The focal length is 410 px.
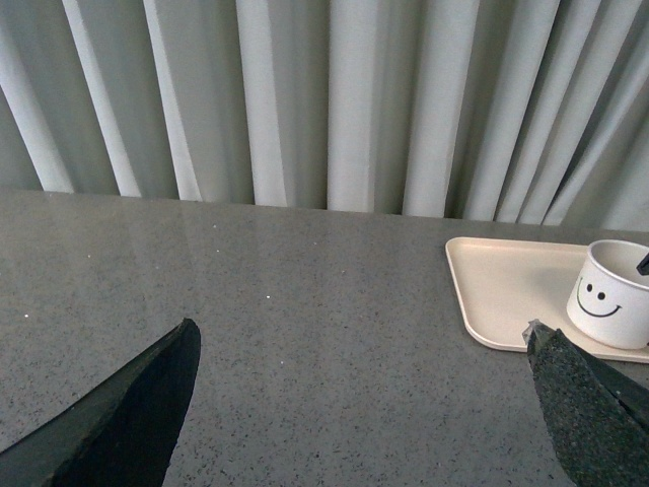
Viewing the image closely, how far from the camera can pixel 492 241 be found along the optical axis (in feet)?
1.958

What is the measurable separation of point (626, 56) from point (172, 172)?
69.3cm

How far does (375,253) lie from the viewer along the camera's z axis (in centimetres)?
57.8

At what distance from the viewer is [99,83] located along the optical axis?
597mm

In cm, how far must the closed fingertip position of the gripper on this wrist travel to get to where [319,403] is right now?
28.3

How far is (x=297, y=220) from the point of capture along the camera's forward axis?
0.664 metres

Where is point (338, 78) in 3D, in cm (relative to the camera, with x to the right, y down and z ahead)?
(2.1, -24.0, 56.6)

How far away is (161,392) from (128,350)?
379 mm

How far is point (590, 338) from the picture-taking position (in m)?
0.436

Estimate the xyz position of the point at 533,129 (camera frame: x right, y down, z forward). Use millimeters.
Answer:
(292, -167, 557)

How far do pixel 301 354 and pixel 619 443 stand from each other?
35.4 centimetres

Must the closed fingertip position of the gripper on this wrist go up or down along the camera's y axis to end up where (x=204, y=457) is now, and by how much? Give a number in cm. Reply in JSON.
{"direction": "down", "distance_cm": 14.1}

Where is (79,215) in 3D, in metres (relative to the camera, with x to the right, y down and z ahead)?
(-0.409, -0.057, 0.673)

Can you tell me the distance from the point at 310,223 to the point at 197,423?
380 millimetres

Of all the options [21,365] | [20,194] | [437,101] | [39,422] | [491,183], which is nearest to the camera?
[39,422]

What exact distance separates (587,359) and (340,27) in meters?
0.545

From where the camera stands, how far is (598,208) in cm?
65.9

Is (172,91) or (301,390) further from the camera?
(172,91)

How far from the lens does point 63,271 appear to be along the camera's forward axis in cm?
53.3

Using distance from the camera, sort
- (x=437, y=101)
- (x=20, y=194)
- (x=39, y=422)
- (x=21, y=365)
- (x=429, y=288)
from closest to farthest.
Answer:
(x=39, y=422)
(x=21, y=365)
(x=429, y=288)
(x=437, y=101)
(x=20, y=194)

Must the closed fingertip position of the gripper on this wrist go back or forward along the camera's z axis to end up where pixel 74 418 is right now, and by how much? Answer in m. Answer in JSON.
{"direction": "back", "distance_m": 0.035}

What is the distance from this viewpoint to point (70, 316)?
45.5 cm

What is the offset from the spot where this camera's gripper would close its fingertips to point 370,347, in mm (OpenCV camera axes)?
(40, 80, 318)

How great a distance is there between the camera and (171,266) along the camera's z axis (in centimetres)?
54.3

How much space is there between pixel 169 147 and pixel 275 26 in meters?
0.279

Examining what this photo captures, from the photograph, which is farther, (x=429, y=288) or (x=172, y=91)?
(x=172, y=91)

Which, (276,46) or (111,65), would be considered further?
(111,65)
